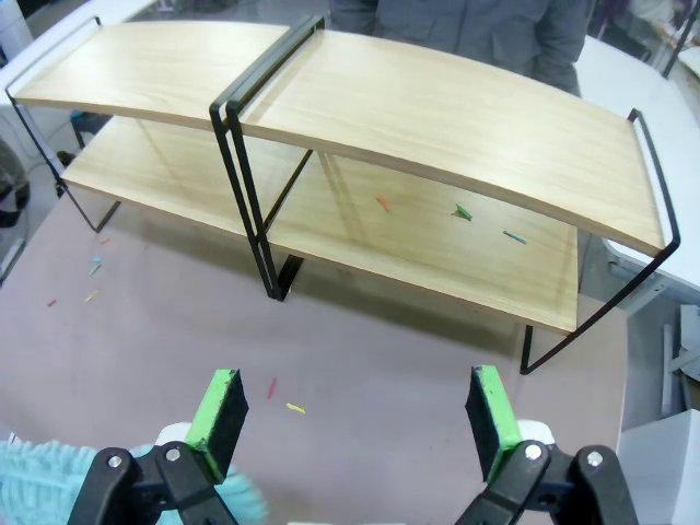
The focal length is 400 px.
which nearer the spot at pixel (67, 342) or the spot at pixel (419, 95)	spot at pixel (419, 95)
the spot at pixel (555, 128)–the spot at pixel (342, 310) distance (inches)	15.7
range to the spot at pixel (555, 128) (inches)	13.1
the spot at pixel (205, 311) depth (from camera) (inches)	23.6
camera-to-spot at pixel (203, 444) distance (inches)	3.7
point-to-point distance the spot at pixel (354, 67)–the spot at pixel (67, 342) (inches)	24.8
